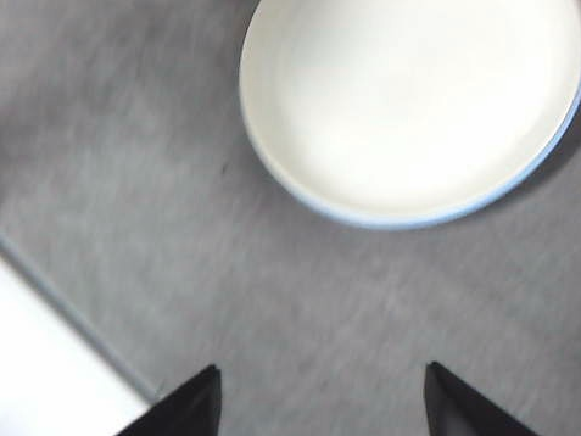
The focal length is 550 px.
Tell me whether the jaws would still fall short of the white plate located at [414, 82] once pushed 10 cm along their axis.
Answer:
Yes.
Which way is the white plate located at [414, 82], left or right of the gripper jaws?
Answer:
Right.
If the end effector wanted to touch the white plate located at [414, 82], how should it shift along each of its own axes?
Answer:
Right by 5.9 cm, up by 4.6 cm, forward by 25.4 cm.
